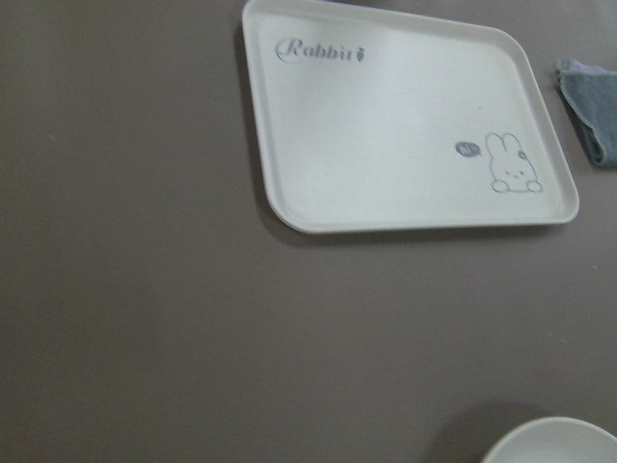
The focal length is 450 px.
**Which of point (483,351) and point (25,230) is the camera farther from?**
Point (483,351)

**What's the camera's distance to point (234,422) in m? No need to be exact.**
Roughly 0.29 m

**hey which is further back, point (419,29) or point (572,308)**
Point (419,29)

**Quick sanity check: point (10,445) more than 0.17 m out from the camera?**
Yes

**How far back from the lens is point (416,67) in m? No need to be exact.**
Roughly 0.46 m

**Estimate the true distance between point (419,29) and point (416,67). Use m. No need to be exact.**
Roughly 0.05 m

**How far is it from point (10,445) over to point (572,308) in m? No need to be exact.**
Roughly 0.43 m

